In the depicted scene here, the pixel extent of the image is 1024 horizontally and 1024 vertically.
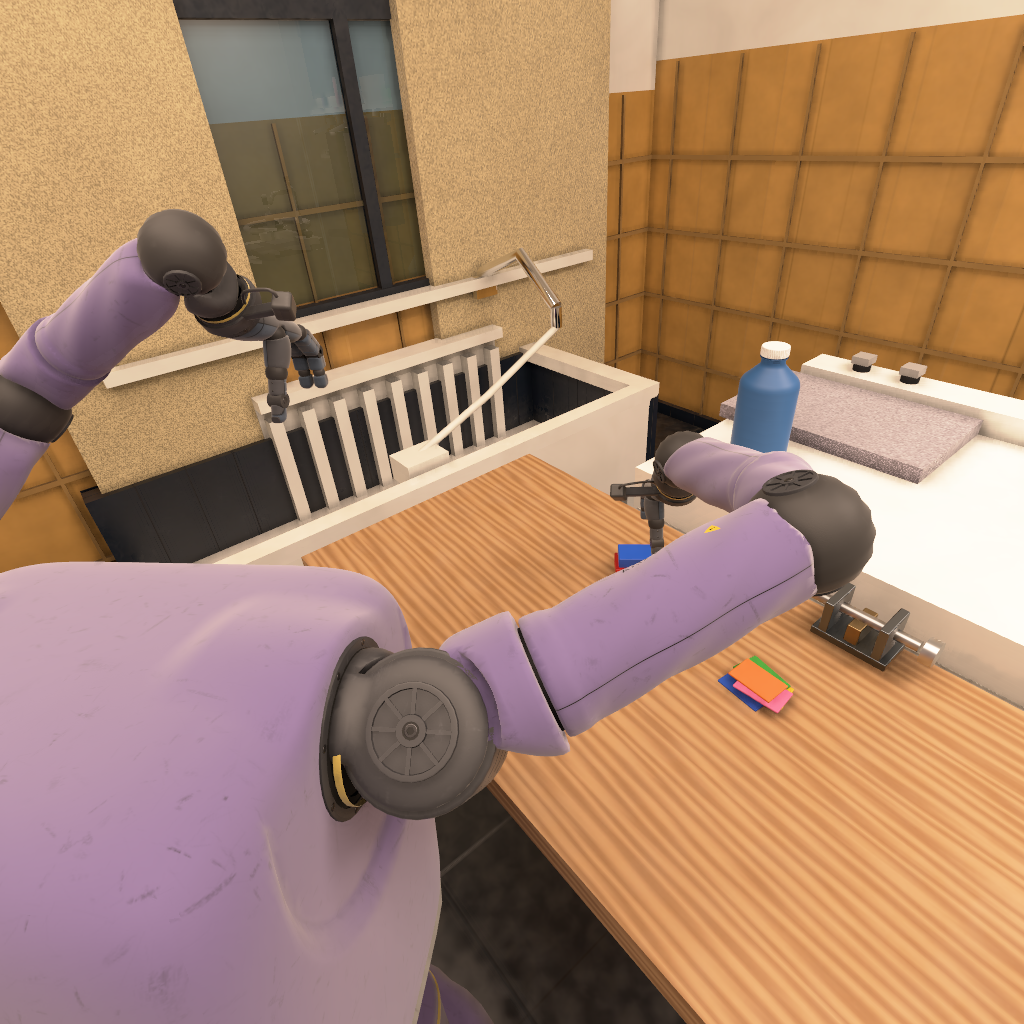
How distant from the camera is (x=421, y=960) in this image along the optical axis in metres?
0.563

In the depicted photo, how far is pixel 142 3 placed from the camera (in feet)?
4.756

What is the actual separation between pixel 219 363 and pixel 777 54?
224.2 cm

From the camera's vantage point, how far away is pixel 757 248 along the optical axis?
252.8cm

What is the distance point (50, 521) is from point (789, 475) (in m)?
2.116

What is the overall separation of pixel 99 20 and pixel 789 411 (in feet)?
5.858

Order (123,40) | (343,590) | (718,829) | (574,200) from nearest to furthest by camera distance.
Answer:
(343,590) < (718,829) < (123,40) < (574,200)

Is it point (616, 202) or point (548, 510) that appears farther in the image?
point (616, 202)

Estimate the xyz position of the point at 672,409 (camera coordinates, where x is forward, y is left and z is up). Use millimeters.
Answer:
(3199, -850, 543)

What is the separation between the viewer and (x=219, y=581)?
1.633ft

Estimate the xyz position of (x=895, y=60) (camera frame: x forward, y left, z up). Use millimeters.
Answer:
(1934, -1228, 1446)

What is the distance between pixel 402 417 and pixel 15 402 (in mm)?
1720

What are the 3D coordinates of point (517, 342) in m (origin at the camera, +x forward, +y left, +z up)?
(2.594, -0.024, 0.728)

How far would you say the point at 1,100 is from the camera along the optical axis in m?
1.369

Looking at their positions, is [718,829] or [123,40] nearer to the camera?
[718,829]

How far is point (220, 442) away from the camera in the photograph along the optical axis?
6.494 feet

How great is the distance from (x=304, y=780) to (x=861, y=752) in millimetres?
630

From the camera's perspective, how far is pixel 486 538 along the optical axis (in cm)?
108.0

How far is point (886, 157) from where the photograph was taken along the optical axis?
80.49 inches

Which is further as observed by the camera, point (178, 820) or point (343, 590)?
point (343, 590)

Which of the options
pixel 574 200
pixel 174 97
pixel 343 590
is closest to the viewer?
pixel 343 590

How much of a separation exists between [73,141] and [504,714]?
1.841 metres

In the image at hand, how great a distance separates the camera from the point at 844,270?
2.298 m
